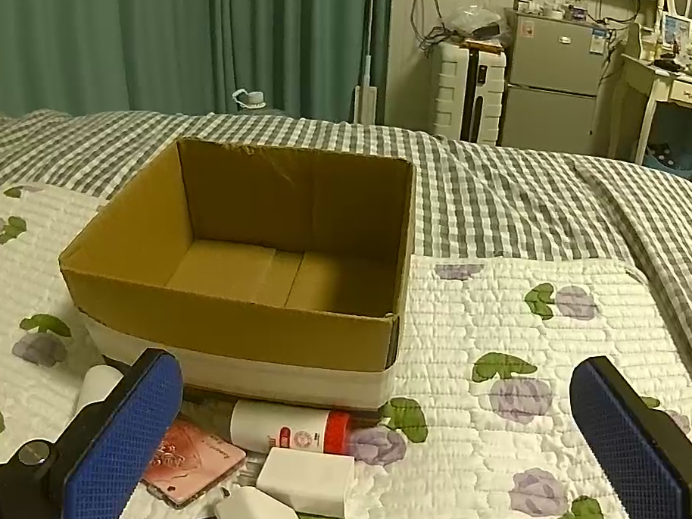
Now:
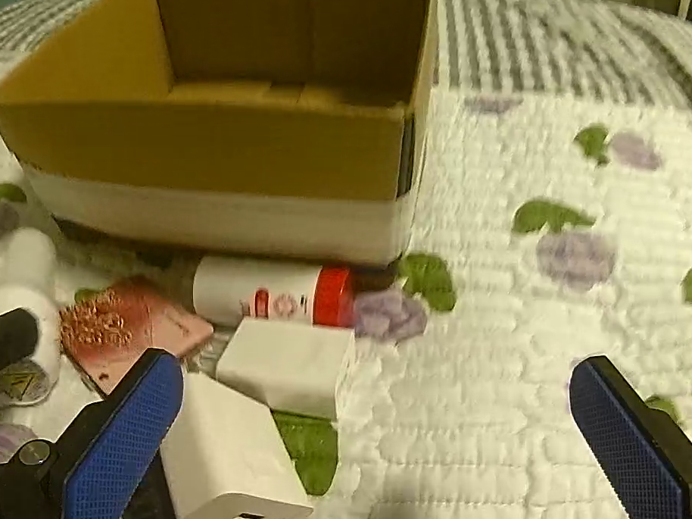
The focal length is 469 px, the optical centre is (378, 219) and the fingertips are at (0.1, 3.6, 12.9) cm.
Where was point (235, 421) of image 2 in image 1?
[275, 516]
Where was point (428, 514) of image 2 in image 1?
out of view
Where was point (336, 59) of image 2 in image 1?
[331, 235]
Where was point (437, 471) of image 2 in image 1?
out of view
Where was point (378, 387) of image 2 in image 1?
[372, 496]
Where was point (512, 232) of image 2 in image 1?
[471, 381]
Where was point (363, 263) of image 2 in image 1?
[358, 409]
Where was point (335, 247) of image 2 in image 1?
[338, 399]
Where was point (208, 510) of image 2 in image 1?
out of view
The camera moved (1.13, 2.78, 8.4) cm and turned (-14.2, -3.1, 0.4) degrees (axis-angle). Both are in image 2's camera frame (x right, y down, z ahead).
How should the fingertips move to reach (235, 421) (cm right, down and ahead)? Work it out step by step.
Match in image 1: (275, 516)
Lens distortion: too large to triangulate
Depth by eye ≈ 14.5 cm
Right of the camera ≈ -4.9 cm
Down from the camera ≈ 6.9 cm
Offset = (right, down, depth) − fingertips = (-4.9, 6.9, 14.5) − (0.1, 3.6, 12.9) = (-5.0, 3.3, 1.6) cm
Between the fingers? no
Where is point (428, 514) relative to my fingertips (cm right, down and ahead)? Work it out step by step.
Match in image 1: out of view, so can't triangulate
Depth by eye ≈ 14.2 cm
Right of the camera ≈ 1.8 cm
Down from the camera ≈ 10.5 cm
Offset = (right, down, depth) − fingertips = (1.8, 10.5, 14.2) − (0.1, 3.6, 12.9) = (1.7, 6.9, 1.3) cm
Between the fingers? no
